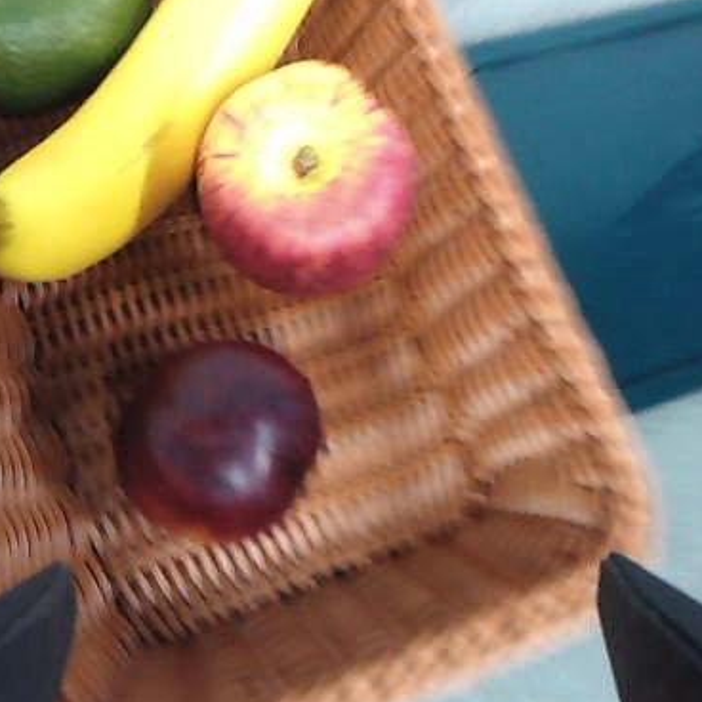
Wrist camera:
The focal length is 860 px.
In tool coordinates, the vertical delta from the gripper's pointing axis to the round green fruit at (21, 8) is 8.3 cm up.
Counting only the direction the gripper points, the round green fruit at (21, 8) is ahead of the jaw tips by 18.6 cm.
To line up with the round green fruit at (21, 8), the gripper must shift left.
